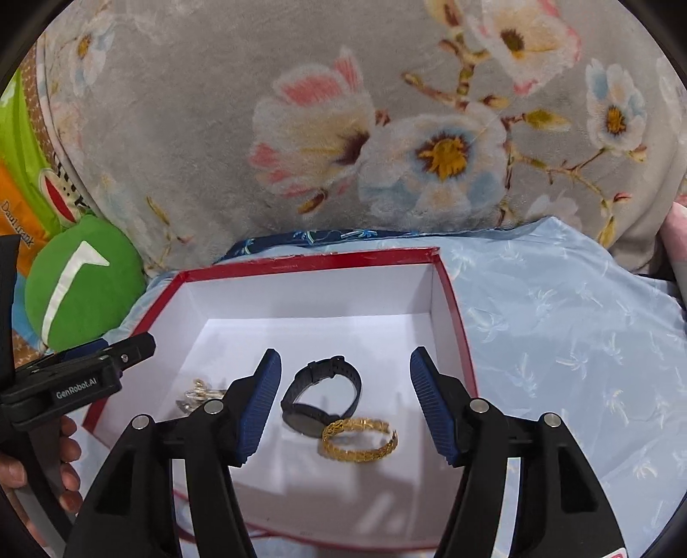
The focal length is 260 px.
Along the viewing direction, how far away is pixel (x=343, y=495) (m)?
0.166 meters
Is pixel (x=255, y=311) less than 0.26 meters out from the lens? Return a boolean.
False
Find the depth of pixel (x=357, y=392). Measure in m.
0.232 meters
